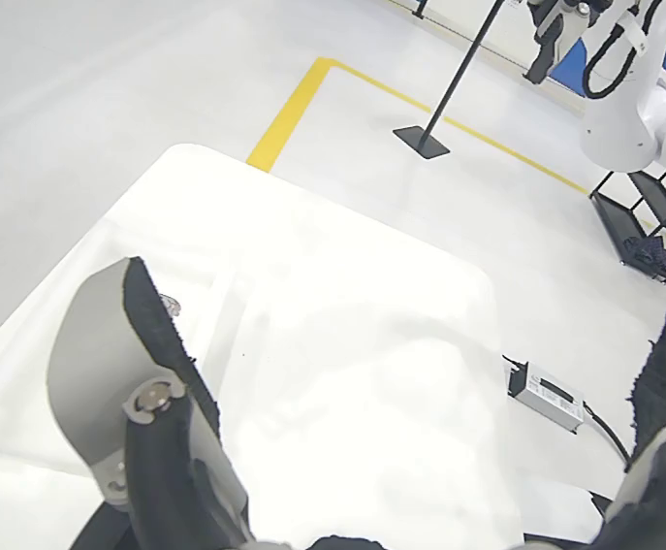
Tell me how far into the scene the spot at (x=519, y=31) sits, measured from the camera. (in m) -> ~4.33 meters.
What's the distance from my viewpoint to the spot at (x=369, y=67) (m)? -> ~3.15 meters.
Say the depth of the spot at (x=396, y=2). (in m) -> ~4.66 meters.
What distance is the spot at (x=206, y=64) from the camera at (m)? -> ~2.36 meters.
When you look at this photo, can you tell me which of the two, the spot at (x=97, y=191) or the spot at (x=160, y=122), is positioned farther away from the camera that took it? -> The spot at (x=160, y=122).
For this image, determine the depth of the spot at (x=330, y=353). (in m) -> ~0.60 meters.
